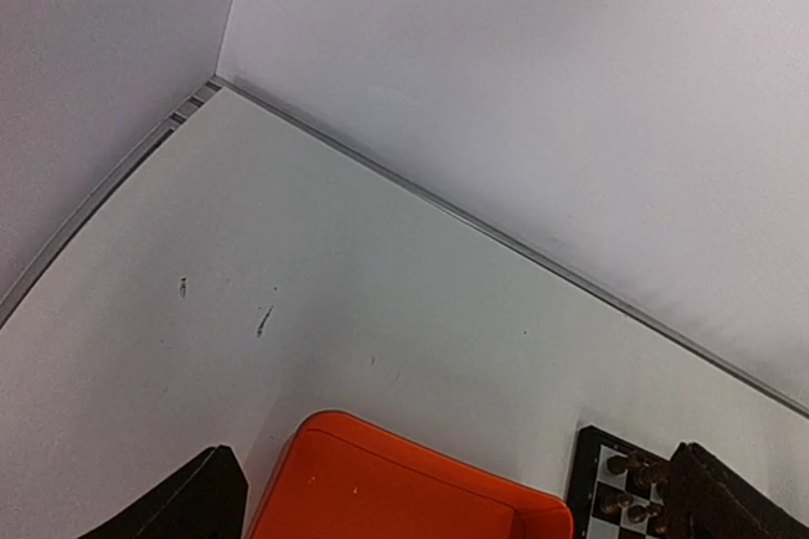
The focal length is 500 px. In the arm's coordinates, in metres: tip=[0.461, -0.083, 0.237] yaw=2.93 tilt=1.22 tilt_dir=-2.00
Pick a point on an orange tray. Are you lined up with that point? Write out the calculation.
Orange tray: pixel (367, 507)
Spot straight below the gripper: (263, 537)
Offset right in the picture ≈ 0.064 m
Offset up in the picture ≈ 0.030 m
Picture right, in the arm's axes = (cos(yaw), sin(yaw)) = (cos(2.93), sin(2.93)) = (-0.978, 0.210)
Picture up, in the arm's axes = (-sin(yaw), cos(yaw)) = (-0.210, -0.978)
Move = offset right × picture right + offset up × picture up = 0.064 × (-0.978, 0.210) + 0.030 × (-0.210, -0.978) = (-0.069, -0.016) m
New position = tip + move = (0.461, -0.083) + (-0.069, -0.016) = (0.392, -0.099) m
Length of the move = √((-0.069)² + (-0.016)²) = 0.071 m
Lined up (within 0.02 m)? 0.071 ≥ 0.02, so no
